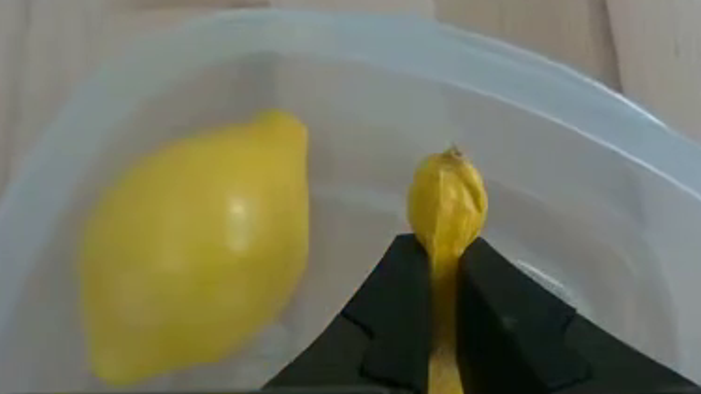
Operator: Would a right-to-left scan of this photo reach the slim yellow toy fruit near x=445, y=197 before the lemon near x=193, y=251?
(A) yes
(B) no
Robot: A
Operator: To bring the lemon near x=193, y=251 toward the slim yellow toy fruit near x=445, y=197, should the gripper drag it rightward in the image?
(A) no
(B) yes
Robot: B
